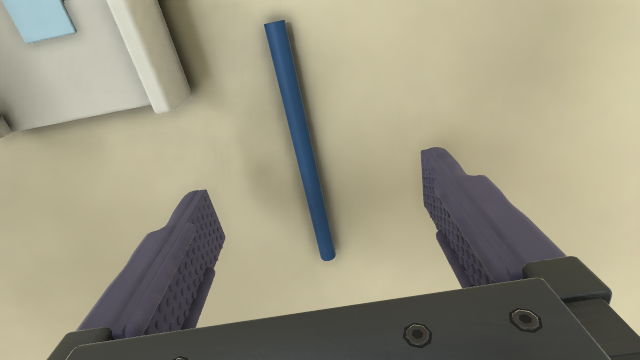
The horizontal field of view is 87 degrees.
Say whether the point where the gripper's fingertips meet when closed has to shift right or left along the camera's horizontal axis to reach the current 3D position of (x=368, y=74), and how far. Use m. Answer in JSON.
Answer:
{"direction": "right", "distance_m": 0.026}

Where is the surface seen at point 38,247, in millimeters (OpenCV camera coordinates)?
(-183, 44, 218)

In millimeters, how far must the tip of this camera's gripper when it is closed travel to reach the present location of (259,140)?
54

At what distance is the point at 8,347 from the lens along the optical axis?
0.26 m

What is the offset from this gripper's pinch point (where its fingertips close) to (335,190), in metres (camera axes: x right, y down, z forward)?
(0.011, -0.001, 0.048)

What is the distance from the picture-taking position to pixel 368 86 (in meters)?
0.17

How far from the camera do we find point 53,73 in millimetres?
160

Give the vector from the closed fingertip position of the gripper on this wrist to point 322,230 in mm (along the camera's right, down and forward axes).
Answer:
(3, 23, 49)

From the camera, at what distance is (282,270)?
0.23 m

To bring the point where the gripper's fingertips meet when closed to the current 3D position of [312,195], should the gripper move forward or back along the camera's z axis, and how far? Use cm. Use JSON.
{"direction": "forward", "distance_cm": 3.8}

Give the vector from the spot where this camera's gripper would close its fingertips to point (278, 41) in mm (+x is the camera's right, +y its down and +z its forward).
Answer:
(-17, -71, -1)

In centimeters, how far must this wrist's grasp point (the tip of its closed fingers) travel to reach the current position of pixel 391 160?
6.0

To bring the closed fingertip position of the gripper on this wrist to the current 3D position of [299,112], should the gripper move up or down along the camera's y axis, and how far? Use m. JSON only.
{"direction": "up", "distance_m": 0.041}

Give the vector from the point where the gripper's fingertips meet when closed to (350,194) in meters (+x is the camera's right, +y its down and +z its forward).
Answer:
(0.020, 0.001, 0.049)

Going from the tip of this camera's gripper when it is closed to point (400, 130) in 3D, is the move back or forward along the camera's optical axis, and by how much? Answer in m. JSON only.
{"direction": "forward", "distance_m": 0.030}

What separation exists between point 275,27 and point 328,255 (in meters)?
0.13

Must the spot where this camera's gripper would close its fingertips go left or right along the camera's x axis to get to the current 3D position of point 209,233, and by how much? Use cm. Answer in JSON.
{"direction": "left", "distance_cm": 4.6}

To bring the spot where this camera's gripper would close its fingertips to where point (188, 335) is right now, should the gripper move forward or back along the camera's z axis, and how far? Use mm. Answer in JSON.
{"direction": "back", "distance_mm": 87}
